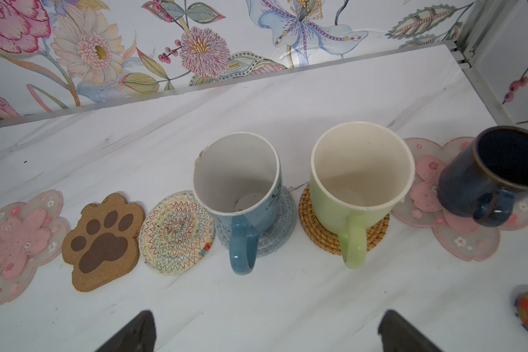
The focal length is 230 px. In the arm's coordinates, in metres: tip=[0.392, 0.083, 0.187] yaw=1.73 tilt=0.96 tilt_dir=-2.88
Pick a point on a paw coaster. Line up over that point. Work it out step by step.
Paw coaster: at (100, 245)
Going straight down, the gripper lands at: (286, 322)
Gap right in the picture: about -0.247 m
Gap up in the picture: about 0.087 m
Picture right, in the arm's axes = (cos(yaw), sin(yaw)) = (cos(1.73), sin(1.73)) = (-0.159, 0.987)
Picture up, in the arm's axes = (-sin(yaw), cos(yaw)) = (-0.987, -0.159)
Move = gap right * picture right + gap up * picture up = -0.247 * (-0.159, 0.987) + 0.087 * (-0.987, -0.159) = (-0.047, -0.258) m
Goal = tip + move = (0.392, 0.083) + (-0.047, -0.258) = (0.345, -0.175) m
Length of the move = sqrt((-0.047)^2 + (-0.258)^2) = 0.262 m
Lined up before the move (within 0.02 m)? 0.262 >= 0.02, so no
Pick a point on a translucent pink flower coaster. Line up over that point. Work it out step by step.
Translucent pink flower coaster: at (472, 241)
Going straight down, the gripper lands at: (286, 322)
Gap right in the picture: about 0.208 m
Gap up in the picture: about 0.073 m
Picture right, in the arm's axes = (cos(yaw), sin(yaw)) = (cos(1.73), sin(1.73)) = (-0.159, 0.987)
Picture up, in the arm's axes = (-sin(yaw), cos(yaw)) = (-0.987, -0.159)
Move = gap right * picture right + gap up * picture up = 0.208 * (-0.159, 0.987) + 0.073 * (-0.987, -0.159) = (-0.105, 0.194) m
Goal = tip + move = (0.392, 0.083) + (-0.105, 0.194) = (0.287, 0.277) m
Length of the move = sqrt((-0.105)^2 + 0.194^2) = 0.221 m
Lined up before the move (within 0.02 m)? 0.221 >= 0.02, so no
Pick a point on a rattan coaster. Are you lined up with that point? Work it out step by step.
Rattan coaster: at (322, 237)
Going straight down, the gripper lands at: (286, 322)
Gap right in the picture: about 0.048 m
Gap up in the picture: about 0.085 m
Picture right, in the arm's axes = (cos(yaw), sin(yaw)) = (cos(1.73), sin(1.73)) = (-0.159, 0.987)
Picture up, in the arm's axes = (-sin(yaw), cos(yaw)) = (-0.987, -0.159)
Move = gap right * picture right + gap up * picture up = 0.048 * (-0.159, 0.987) + 0.085 * (-0.987, -0.159) = (-0.092, 0.034) m
Goal = tip + move = (0.392, 0.083) + (-0.092, 0.034) = (0.300, 0.117) m
Length of the move = sqrt((-0.092)^2 + 0.034^2) = 0.098 m
Lined up (within 0.02 m)? 0.098 >= 0.02, so no
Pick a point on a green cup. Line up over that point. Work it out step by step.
Green cup: at (361, 159)
Going straight down, the gripper lands at: (286, 322)
Gap right in the picture: about 0.088 m
Gap up in the picture: about 0.140 m
Picture right, in the arm's axes = (cos(yaw), sin(yaw)) = (cos(1.73), sin(1.73)) = (-0.159, 0.987)
Picture up, in the arm's axes = (-sin(yaw), cos(yaw)) = (-0.987, -0.159)
Move = gap right * picture right + gap up * picture up = 0.088 * (-0.159, 0.987) + 0.140 * (-0.987, -0.159) = (-0.152, 0.065) m
Goal = tip + move = (0.392, 0.083) + (-0.152, 0.065) = (0.240, 0.148) m
Length of the move = sqrt((-0.152)^2 + 0.065^2) = 0.165 m
Lined up before the move (within 0.02 m)? 0.165 >= 0.02, so no
